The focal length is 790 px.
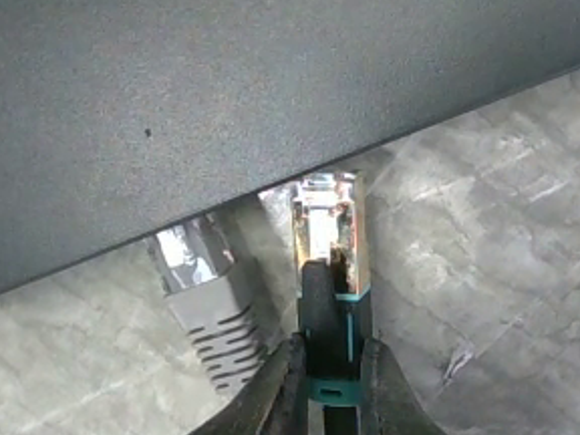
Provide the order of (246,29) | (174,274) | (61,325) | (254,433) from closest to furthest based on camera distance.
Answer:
1. (254,433)
2. (246,29)
3. (174,274)
4. (61,325)

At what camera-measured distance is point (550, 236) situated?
0.142m

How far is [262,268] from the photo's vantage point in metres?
0.157

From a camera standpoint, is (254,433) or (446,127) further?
(446,127)

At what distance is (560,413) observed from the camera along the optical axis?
0.149 meters

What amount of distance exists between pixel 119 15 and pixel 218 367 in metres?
0.068

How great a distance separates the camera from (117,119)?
0.430ft

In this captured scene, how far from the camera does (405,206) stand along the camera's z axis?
0.147 meters

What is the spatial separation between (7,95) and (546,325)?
104 mm

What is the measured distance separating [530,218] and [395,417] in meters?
0.057

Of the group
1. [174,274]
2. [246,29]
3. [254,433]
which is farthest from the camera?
[174,274]

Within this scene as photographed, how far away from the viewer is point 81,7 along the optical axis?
0.132 meters

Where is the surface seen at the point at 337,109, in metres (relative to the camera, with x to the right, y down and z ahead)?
(0.007, -0.016, 0.123)

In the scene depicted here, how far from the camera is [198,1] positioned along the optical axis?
0.125 meters

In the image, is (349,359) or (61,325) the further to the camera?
(61,325)

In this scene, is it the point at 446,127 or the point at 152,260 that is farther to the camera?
the point at 152,260

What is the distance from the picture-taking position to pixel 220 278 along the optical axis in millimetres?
149

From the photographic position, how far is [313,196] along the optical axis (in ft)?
0.454

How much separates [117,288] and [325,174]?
5.5 cm

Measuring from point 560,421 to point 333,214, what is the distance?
6.2cm

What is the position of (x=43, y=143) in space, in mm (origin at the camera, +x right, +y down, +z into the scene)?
(-41, -12, 136)

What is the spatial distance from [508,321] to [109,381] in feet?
0.280

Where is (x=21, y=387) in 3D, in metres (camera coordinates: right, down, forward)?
(-0.059, 0.038, 0.178)
